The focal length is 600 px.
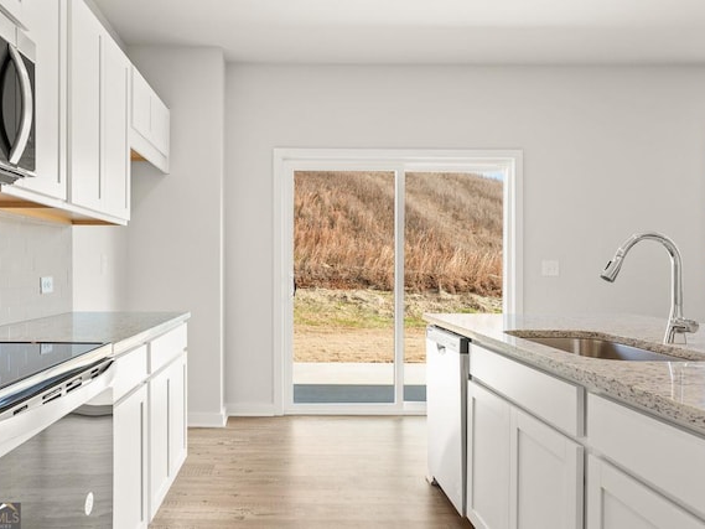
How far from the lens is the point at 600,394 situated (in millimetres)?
1459

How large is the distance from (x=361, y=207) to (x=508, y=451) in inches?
112

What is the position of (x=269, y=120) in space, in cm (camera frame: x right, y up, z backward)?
(-63, 108, -451)

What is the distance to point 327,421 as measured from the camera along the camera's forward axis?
436 cm

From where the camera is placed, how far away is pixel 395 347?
15.3ft

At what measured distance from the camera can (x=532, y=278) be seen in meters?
4.64

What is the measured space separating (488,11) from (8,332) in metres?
3.15

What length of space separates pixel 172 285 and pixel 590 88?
3.47 meters

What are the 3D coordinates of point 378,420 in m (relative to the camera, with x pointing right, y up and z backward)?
(0.19, -1.15, -4.43)

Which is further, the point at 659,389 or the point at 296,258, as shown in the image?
the point at 296,258

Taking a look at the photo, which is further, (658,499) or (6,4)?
(6,4)

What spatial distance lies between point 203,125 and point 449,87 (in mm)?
1865

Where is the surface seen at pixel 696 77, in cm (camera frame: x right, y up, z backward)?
(265, 144, -469)

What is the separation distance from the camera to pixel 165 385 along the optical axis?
2688 millimetres

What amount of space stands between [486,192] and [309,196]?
1.40 metres

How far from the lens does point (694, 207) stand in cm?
469

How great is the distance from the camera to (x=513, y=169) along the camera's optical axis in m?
4.65

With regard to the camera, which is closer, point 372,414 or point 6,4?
point 6,4

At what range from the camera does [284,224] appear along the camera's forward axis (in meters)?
4.57

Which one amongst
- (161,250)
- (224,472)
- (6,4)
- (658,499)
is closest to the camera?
(658,499)

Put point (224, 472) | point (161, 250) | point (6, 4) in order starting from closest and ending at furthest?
1. point (6, 4)
2. point (224, 472)
3. point (161, 250)

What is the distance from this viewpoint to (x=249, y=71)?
177 inches

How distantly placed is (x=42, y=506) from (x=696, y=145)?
16.3 ft
